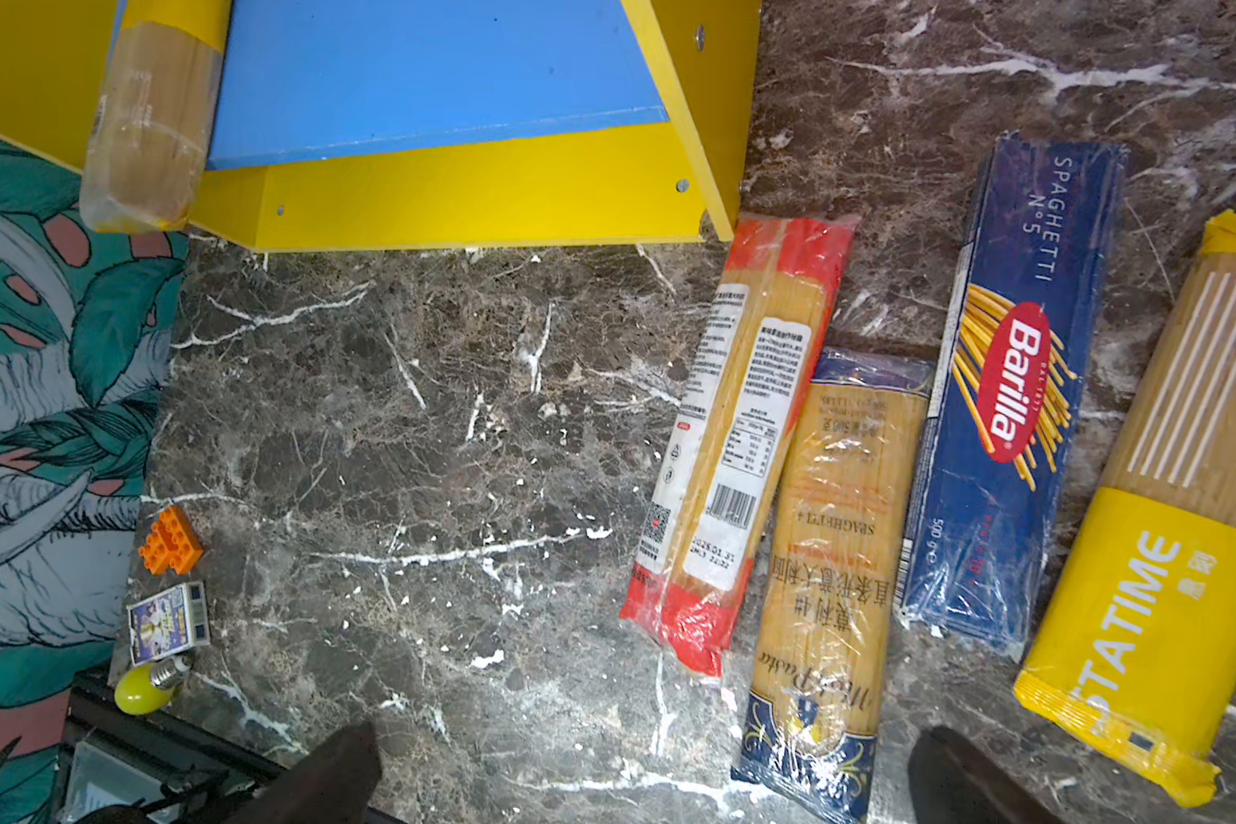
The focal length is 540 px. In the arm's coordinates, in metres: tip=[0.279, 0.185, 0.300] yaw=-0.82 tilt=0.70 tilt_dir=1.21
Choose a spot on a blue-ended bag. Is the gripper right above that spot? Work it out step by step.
Blue-ended bag: at (825, 584)
Spot straight below the gripper: (783, 596)
Error right in the image ≈ 0.025 m
Error up in the image ≈ 0.008 m
Image right, in the arm's axes = (cos(yaw), sin(yaw)) = (cos(-0.82), sin(-0.82)) = (0.682, -0.731)
Image up, in the arm's axes = (-sin(yaw), cos(yaw)) = (0.731, 0.682)
Move = error right × image right + error up × image up = 0.025 × (0.682, -0.731) + 0.008 × (0.731, 0.682) = (0.023, -0.013) m
New position = tip + move = (0.279, 0.185) + (0.023, -0.013) = (0.302, 0.172) m
Length of the move = √(0.023² + (-0.013)²) = 0.026 m
Lined up (within 0.02 m)? 0.026 ≥ 0.02, so no
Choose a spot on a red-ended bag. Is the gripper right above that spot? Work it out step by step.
Red-ended bag: at (737, 441)
Spot straight below the gripper: (783, 596)
Error right in the image ≈ -0.023 m
Error up in the image ≈ 0.090 m
Image right, in the arm's axes = (cos(yaw), sin(yaw)) = (cos(-0.82), sin(-0.82)) = (0.682, -0.731)
Image up, in the arm's axes = (-sin(yaw), cos(yaw)) = (0.731, 0.682)
Move = error right × image right + error up × image up = -0.023 × (0.682, -0.731) + 0.090 × (0.731, 0.682) = (0.050, 0.078) m
New position = tip + move = (0.279, 0.185) + (0.050, 0.078) = (0.329, 0.263) m
Length of the move = √(0.050² + 0.078²) = 0.093 m
Lined up (within 0.02 m)? 0.093 ≥ 0.02, so no
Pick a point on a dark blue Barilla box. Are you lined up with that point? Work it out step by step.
Dark blue Barilla box: at (1008, 393)
Spot straight below the gripper: (783, 596)
Error right in the image ≈ 0.125 m
Error up in the image ≈ 0.106 m
Image right, in the arm's axes = (cos(yaw), sin(yaw)) = (cos(-0.82), sin(-0.82)) = (0.682, -0.731)
Image up, in the arm's axes = (-sin(yaw), cos(yaw)) = (0.731, 0.682)
Move = error right × image right + error up × image up = 0.125 × (0.682, -0.731) + 0.106 × (0.731, 0.682) = (0.163, -0.019) m
New position = tip + move = (0.279, 0.185) + (0.163, -0.019) = (0.442, 0.166) m
Length of the move = √(0.163² + (-0.019)²) = 0.164 m
Lined up (within 0.02 m)? 0.164 ≥ 0.02, so no
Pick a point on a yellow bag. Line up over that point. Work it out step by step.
Yellow bag: at (1192, 501)
Spot straight below the gripper: (783, 596)
Error right in the image ≈ 0.206 m
Error up in the image ≈ 0.052 m
Image right, in the arm's axes = (cos(yaw), sin(yaw)) = (cos(-0.82), sin(-0.82)) = (0.682, -0.731)
Image up, in the arm's axes = (-sin(yaw), cos(yaw)) = (0.731, 0.682)
Move = error right × image right + error up × image up = 0.206 × (0.682, -0.731) + 0.052 × (0.731, 0.682) = (0.179, -0.115) m
New position = tip + move = (0.279, 0.185) + (0.179, -0.115) = (0.458, 0.070) m
Length of the move = √(0.179² + (-0.115)²) = 0.213 m
Lined up to begin with (within 0.02 m)? 0.213 ≥ 0.02, so no
